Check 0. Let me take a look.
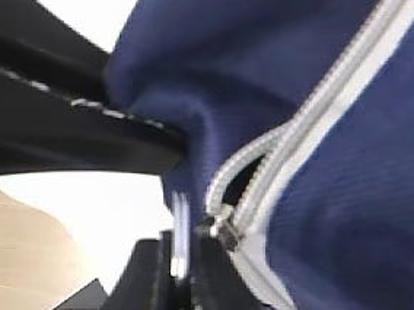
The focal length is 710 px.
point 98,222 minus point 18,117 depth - 0.228 m
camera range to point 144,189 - 0.388 m
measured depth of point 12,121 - 0.163 m
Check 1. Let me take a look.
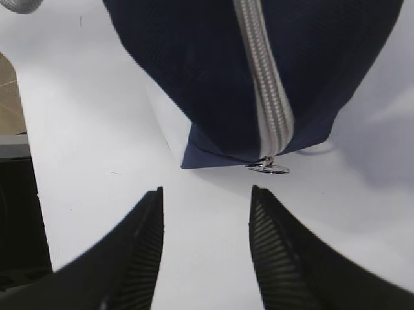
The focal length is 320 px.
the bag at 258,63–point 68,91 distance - 0.267 m
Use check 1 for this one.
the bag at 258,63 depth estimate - 0.121 m
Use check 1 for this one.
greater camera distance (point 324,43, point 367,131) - Point 367,131
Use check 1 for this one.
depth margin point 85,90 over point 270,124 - 0.193 m
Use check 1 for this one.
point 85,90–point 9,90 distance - 1.070 m
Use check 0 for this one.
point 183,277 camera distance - 0.101 m
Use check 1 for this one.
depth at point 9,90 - 1.194 m
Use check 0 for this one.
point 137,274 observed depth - 0.101 m
